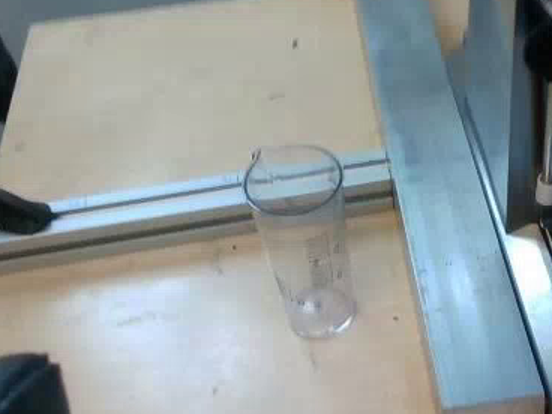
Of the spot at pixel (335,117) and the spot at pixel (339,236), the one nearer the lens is the spot at pixel (339,236).
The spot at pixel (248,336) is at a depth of 55.0 centimetres.
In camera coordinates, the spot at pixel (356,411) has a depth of 50.2 centimetres.
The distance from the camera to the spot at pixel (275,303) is 56.4 centimetres.
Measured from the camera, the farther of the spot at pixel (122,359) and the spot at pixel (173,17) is the spot at pixel (173,17).
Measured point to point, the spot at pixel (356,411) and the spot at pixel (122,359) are 14.6 centimetres apart.
